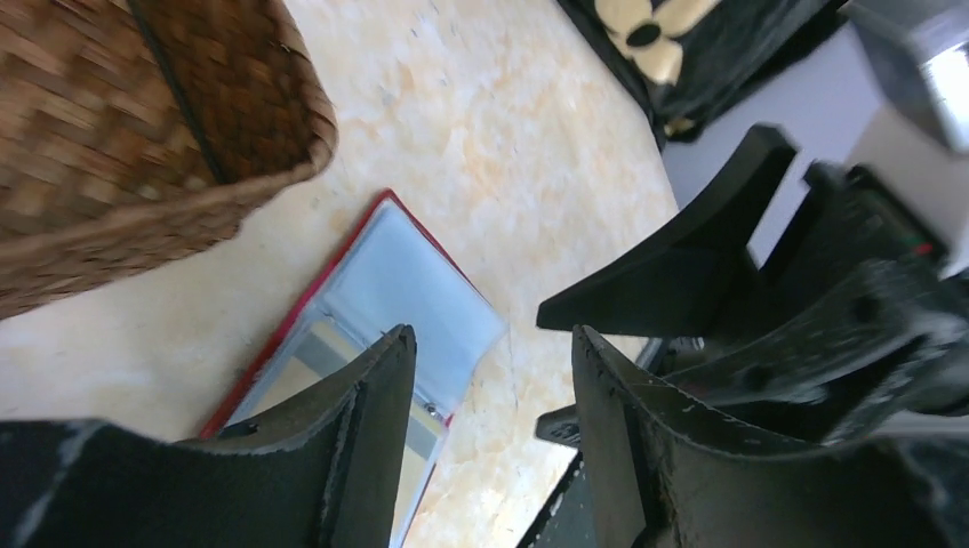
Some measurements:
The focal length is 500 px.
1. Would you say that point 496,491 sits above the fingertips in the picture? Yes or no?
No.
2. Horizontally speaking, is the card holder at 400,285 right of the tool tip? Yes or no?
No.
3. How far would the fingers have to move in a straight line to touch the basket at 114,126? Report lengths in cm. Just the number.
15.3
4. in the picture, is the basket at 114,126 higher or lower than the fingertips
Higher.
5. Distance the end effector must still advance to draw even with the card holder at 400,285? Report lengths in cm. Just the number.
7.1
